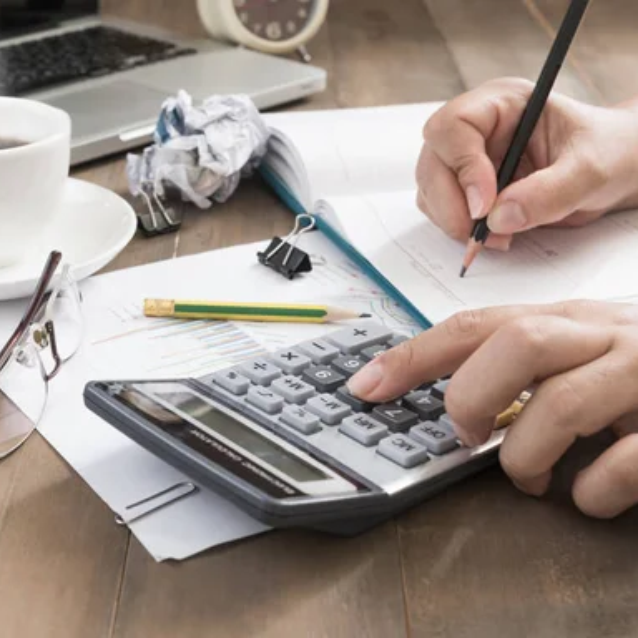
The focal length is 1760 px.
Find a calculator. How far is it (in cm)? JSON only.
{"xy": [299, 434], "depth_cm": 71.2}
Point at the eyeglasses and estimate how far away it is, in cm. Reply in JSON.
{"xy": [20, 372], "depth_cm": 78.4}
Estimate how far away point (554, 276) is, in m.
0.85
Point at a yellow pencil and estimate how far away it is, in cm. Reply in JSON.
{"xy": [246, 311], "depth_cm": 83.4}
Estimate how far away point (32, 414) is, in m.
0.76
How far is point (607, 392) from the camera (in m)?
0.70
